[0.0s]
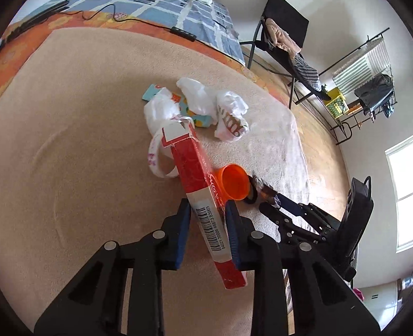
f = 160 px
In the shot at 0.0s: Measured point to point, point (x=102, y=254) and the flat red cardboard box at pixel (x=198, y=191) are 7 centimeters apart.
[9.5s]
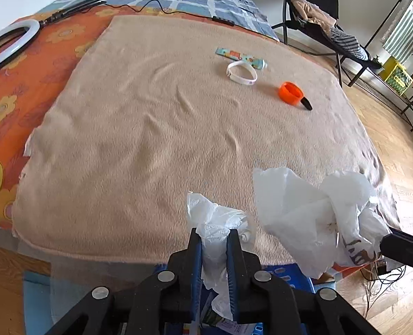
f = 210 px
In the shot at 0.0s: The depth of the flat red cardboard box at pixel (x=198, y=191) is 10 centimeters.
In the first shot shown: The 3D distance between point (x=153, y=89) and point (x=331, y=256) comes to 30 centimeters.
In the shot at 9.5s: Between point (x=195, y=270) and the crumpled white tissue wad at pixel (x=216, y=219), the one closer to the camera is point (x=195, y=270).
